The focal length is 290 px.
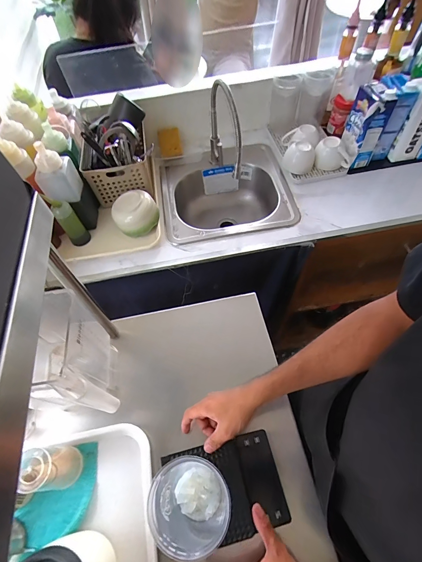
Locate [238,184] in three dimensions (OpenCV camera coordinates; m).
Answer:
(0.091, -0.320, 0.970)

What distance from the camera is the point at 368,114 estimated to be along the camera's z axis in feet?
2.48

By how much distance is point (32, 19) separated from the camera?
1254mm

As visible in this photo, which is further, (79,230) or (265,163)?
(265,163)

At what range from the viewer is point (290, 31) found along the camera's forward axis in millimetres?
1651

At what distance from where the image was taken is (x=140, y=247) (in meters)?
0.78

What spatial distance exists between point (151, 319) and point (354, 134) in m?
0.75

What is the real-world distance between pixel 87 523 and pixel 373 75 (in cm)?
126.9

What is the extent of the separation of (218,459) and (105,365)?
249mm

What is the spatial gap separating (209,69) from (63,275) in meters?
1.73

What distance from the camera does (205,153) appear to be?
0.93 m

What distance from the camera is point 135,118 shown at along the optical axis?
80.0 centimetres

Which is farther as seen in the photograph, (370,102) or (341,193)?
(341,193)

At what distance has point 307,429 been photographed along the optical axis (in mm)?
502

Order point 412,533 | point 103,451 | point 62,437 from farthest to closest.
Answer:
point 62,437
point 103,451
point 412,533

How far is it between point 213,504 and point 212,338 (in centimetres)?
29.8

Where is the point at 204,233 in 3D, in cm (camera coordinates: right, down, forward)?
(-1.7, -12.8, 78.5)

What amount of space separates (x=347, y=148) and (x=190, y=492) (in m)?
0.90

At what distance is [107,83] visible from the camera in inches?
35.70

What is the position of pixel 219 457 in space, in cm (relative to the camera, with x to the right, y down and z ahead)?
(1.3, 28.6, 47.4)

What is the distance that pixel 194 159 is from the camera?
920 mm

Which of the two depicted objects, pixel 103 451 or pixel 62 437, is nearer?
pixel 103 451

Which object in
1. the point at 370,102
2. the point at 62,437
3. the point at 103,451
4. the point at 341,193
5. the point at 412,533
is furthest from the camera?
the point at 341,193
